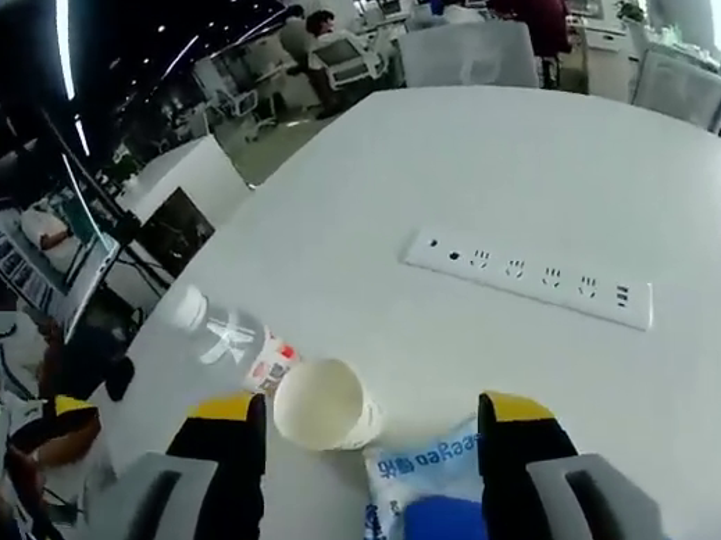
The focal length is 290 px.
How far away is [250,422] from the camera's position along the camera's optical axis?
8.1cm

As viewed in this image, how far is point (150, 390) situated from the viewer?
14.79 inches

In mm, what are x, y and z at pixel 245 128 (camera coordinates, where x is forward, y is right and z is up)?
(3670, -1681, 2053)

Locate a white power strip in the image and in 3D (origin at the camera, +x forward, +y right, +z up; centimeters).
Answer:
[528, 278], at (28.0, 18.1, -1.0)

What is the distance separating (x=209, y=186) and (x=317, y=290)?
161.7 cm

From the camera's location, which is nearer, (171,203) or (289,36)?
(171,203)

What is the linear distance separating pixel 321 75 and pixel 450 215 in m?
2.78

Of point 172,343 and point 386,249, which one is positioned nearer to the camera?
point 386,249

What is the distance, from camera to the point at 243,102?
3.04m

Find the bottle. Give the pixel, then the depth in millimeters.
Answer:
(228, 342), 190 millimeters

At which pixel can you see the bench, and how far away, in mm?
(520, 164), 395 mm

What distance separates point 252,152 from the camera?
312.6 centimetres

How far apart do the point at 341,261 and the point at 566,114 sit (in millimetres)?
566

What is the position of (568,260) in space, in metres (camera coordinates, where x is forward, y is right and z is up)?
(0.271, 0.235, 0.010)

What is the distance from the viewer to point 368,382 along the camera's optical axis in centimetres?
27.8

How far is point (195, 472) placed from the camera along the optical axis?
0.173 ft

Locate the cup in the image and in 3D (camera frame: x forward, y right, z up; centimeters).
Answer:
(324, 404), at (19.9, -2.7, -9.9)

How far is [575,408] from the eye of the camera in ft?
0.60

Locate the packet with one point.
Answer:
(429, 483)

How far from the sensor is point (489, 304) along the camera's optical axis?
281mm

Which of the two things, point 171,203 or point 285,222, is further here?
point 171,203

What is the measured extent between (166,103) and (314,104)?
9.773 feet
